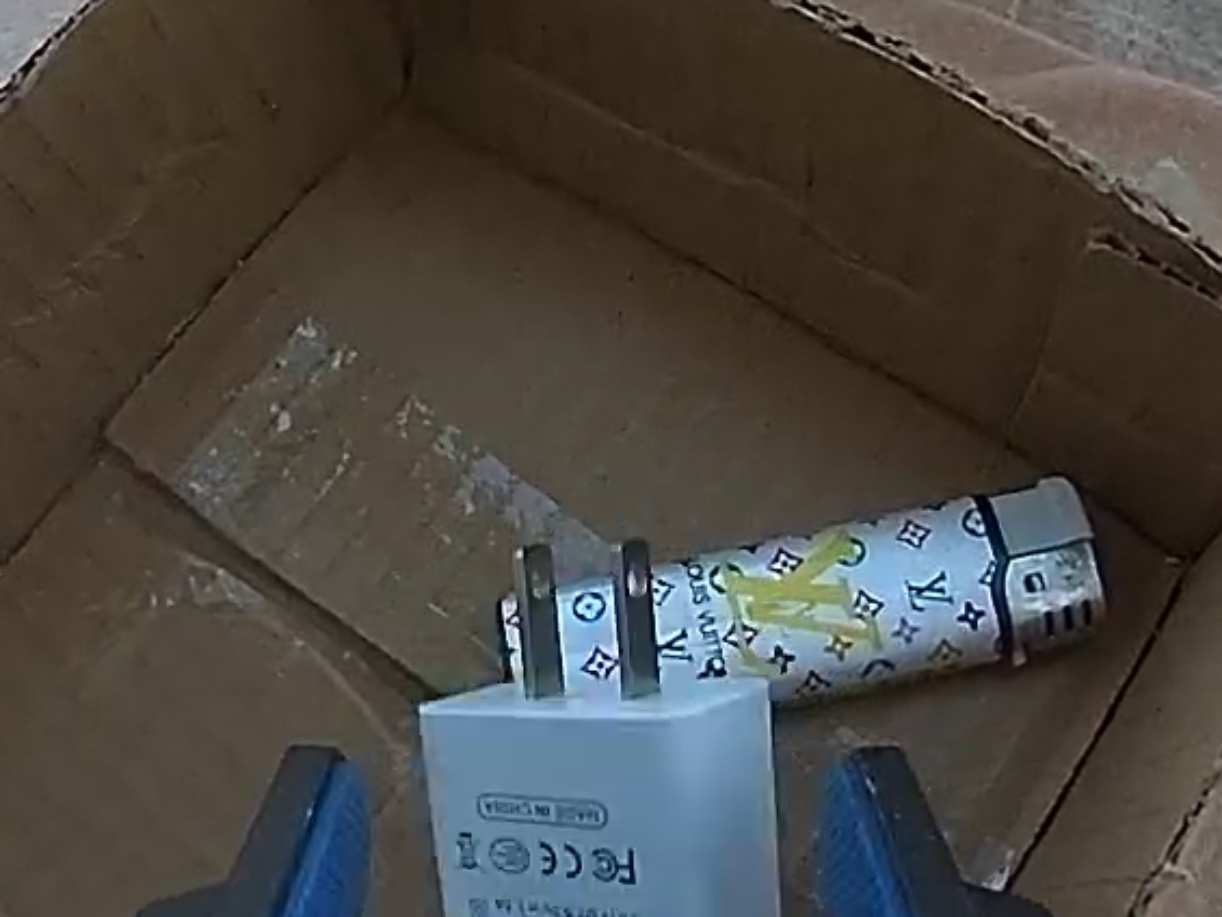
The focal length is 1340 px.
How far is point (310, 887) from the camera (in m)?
0.09
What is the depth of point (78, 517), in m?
0.21
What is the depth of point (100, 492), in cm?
20.9
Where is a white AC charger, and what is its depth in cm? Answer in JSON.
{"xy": [602, 825], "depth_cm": 13.0}
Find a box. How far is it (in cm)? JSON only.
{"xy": [433, 219], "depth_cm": 22.0}
